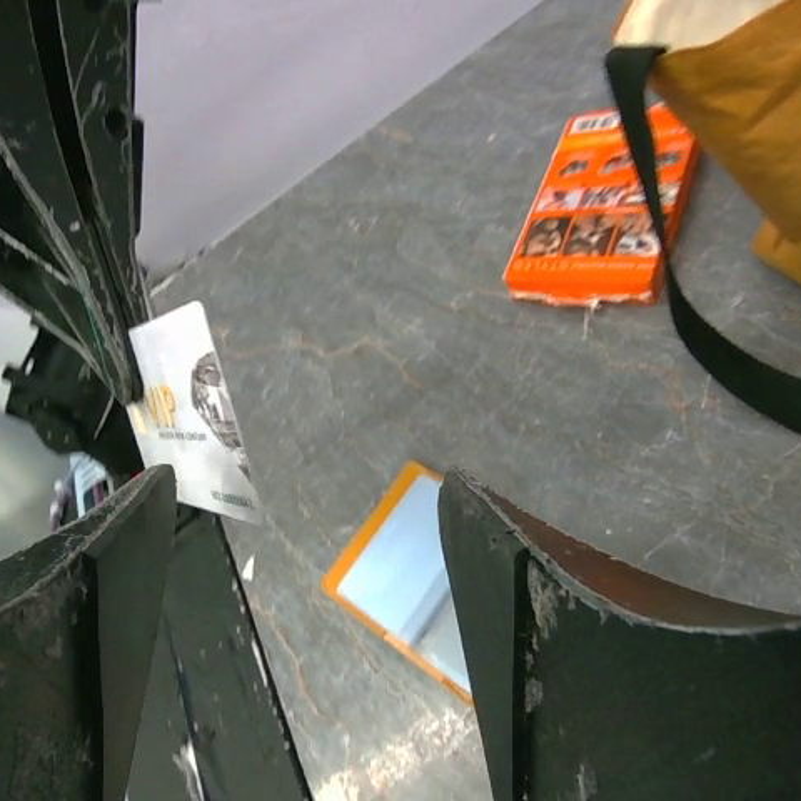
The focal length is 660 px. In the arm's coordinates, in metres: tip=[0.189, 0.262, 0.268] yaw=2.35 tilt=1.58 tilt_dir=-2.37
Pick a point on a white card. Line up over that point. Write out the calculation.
White card: pixel (186, 426)
Spot straight below the gripper: (538, 727)
Offset right in the picture ≈ -0.036 m
Offset up in the picture ≈ 0.027 m
Picture right, in the arm's axes = (cos(yaw), sin(yaw)) = (cos(2.35), sin(2.35)) = (-0.703, 0.711)
Picture up, in the arm's axes = (-sin(yaw), cos(yaw)) = (-0.711, -0.703)
Move = offset right × picture right + offset up × picture up = -0.036 × (-0.703, 0.711) + 0.027 × (-0.711, -0.703) = (0.006, -0.045) m
Goal = tip + move = (0.189, 0.262) + (0.006, -0.045) = (0.195, 0.217) m
Length of the move = √(0.006² + (-0.045)²) = 0.045 m
Lined up before moving (within 0.02 m)? 0.045 ≥ 0.02, so no
